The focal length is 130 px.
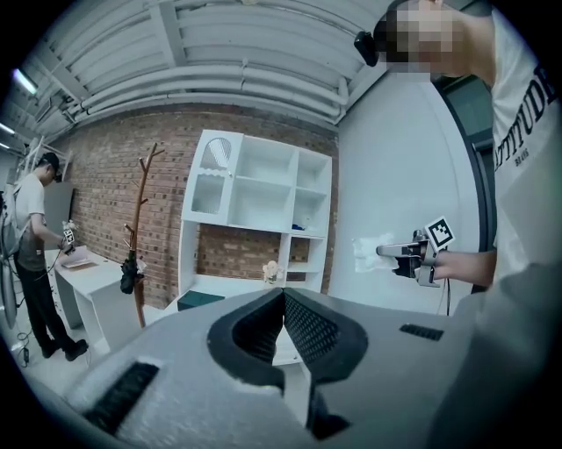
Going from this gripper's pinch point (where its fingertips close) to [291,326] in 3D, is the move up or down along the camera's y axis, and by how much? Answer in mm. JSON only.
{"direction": "down", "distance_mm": 31}

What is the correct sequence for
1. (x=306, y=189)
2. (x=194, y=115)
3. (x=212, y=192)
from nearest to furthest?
1. (x=212, y=192)
2. (x=306, y=189)
3. (x=194, y=115)

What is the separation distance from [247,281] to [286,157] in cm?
108.6

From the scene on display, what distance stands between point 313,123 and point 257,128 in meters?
0.68

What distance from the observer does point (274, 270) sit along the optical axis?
2.707 feet

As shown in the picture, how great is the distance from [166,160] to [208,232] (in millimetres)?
820

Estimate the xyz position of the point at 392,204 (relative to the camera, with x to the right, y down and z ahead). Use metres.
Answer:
(0.786, -0.134, 0.764)

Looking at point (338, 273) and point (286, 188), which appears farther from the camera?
point (338, 273)

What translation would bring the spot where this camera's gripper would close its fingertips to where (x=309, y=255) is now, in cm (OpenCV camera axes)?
(24.2, 22.6, 101.5)

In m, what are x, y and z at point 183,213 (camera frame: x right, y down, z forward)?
(-0.602, -0.063, 0.708)

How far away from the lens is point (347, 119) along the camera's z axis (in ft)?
4.06

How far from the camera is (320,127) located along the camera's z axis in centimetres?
135.4

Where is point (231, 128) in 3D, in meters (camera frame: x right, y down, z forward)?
(-0.490, -0.946, 1.101)

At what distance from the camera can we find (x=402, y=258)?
0.860 feet

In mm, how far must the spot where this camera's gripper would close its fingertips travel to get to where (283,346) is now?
555

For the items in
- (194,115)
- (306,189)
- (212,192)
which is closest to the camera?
(212,192)

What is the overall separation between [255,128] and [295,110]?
21.01 inches

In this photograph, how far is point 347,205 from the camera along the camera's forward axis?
4.018 feet

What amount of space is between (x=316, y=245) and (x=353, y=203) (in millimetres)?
553

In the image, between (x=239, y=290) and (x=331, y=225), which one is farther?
(x=331, y=225)

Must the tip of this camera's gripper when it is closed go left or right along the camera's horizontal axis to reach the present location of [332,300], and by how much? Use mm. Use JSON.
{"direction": "right", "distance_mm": 29}

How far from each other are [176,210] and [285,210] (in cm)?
93.6

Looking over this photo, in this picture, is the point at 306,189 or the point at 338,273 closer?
the point at 306,189

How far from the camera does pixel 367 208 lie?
0.99 metres

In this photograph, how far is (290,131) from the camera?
4.100ft

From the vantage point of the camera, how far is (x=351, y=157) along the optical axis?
1188mm

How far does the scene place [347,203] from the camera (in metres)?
1.22
